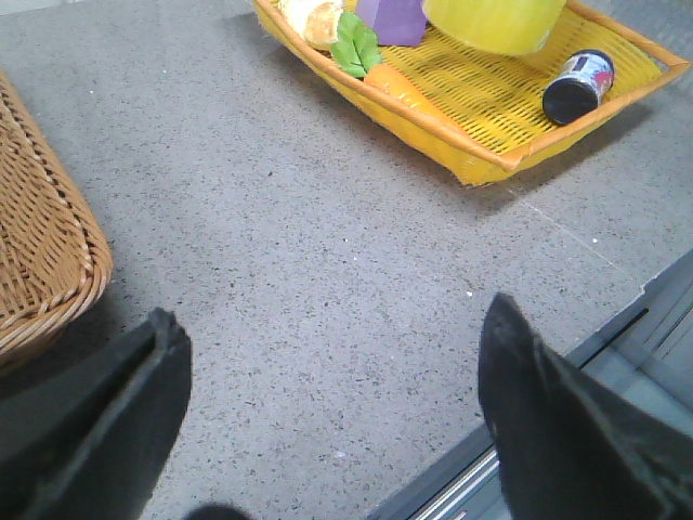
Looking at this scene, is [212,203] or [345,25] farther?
[345,25]

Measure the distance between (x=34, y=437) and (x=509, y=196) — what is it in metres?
0.402

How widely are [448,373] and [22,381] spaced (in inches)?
9.10

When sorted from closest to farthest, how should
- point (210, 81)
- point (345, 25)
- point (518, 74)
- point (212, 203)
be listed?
1. point (212, 203)
2. point (345, 25)
3. point (210, 81)
4. point (518, 74)

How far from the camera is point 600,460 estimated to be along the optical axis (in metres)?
0.072

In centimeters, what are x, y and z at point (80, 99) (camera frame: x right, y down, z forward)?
(-23.9, -12.2, 47.9)

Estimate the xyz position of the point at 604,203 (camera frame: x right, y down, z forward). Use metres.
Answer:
(0.207, -0.026, 0.430)

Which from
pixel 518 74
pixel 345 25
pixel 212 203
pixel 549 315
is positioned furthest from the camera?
pixel 518 74

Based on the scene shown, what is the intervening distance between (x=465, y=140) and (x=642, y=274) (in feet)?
0.519

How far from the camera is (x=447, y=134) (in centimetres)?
36.5

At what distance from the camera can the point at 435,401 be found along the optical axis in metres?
0.294

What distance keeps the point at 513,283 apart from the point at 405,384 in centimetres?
11.3

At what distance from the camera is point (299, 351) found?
1.017 ft

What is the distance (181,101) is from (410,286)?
28.6 centimetres

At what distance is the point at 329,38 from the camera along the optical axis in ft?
1.623

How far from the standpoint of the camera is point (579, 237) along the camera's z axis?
398 millimetres

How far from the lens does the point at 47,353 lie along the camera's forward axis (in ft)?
0.968

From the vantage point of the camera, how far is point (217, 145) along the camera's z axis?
44.6 cm

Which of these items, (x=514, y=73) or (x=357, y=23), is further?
(x=514, y=73)

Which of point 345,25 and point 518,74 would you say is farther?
point 518,74

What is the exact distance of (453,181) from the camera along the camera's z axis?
434mm

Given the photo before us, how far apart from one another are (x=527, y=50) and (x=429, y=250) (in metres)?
0.188

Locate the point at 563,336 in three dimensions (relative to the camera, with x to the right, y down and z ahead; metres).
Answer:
(0.134, 0.062, 0.332)
